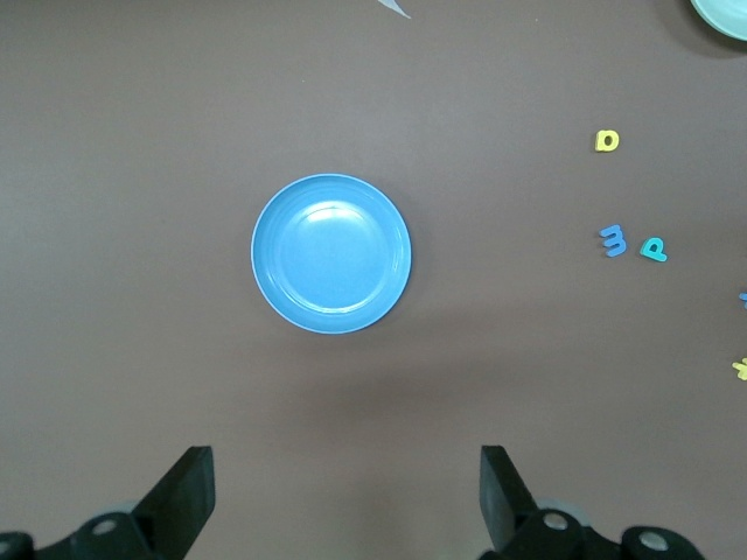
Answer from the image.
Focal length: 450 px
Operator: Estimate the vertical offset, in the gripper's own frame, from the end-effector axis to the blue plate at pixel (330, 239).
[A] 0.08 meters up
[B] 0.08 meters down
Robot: [A]
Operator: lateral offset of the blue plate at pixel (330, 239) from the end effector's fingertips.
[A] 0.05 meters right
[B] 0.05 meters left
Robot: [B]
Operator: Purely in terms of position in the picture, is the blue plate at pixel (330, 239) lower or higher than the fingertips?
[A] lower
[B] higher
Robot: [B]
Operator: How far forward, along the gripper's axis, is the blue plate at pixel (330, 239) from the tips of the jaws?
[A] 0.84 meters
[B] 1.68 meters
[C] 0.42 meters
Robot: [C]
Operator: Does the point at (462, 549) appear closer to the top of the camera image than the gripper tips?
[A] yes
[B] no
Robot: [B]
